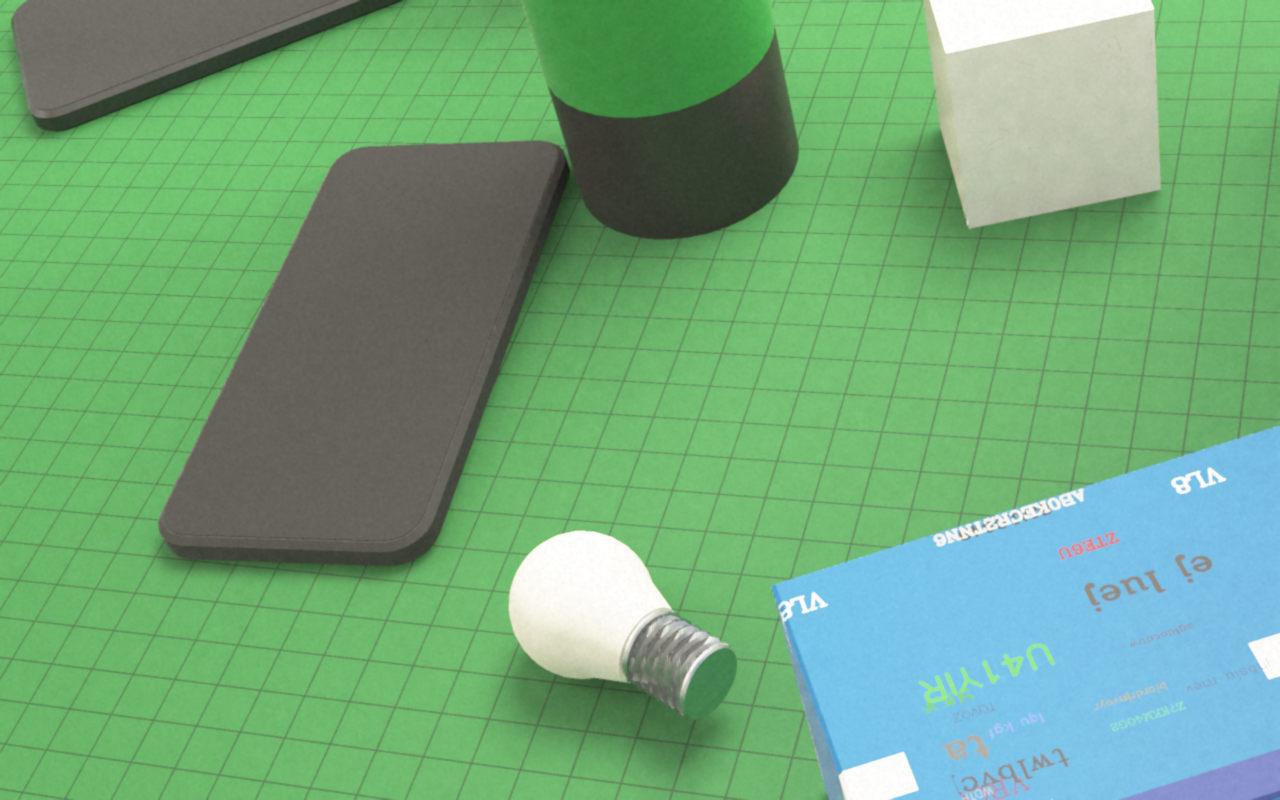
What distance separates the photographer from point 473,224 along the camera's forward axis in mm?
515

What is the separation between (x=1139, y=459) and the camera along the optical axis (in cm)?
42.2

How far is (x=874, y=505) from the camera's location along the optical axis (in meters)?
0.43

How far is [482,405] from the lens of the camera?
47.3 centimetres

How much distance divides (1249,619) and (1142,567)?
0.77 inches

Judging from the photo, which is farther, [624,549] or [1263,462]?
[624,549]

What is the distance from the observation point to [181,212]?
56.1 cm

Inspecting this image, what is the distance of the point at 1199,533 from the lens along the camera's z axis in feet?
1.06

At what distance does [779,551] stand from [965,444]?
0.160 feet

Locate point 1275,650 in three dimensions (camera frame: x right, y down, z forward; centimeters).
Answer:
(9.9, 3.9, 30.5)

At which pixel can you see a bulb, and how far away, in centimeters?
[614, 624], 39.0 centimeters

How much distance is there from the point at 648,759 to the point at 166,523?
0.14m

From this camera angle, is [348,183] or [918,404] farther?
[348,183]

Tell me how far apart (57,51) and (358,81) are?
0.11 metres

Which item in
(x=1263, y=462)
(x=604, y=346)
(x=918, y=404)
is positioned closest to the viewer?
(x=1263, y=462)

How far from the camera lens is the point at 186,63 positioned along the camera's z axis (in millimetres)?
603

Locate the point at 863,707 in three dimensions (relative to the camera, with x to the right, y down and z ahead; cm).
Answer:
(3.6, 4.9, 31.4)

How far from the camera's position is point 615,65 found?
18.43 inches
